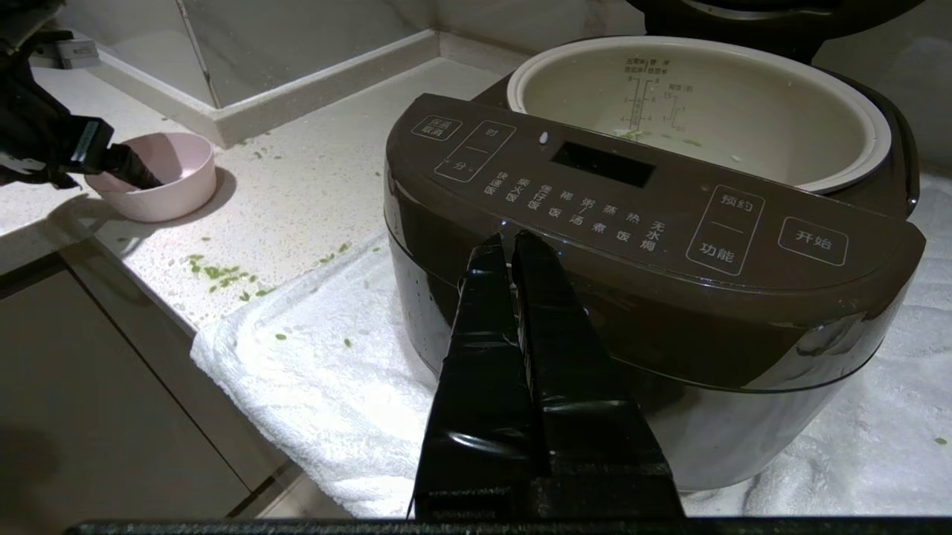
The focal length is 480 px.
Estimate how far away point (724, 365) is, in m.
0.170
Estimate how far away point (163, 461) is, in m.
0.813
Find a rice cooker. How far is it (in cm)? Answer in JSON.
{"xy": [709, 114], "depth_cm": 41.8}
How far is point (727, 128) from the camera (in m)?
0.414
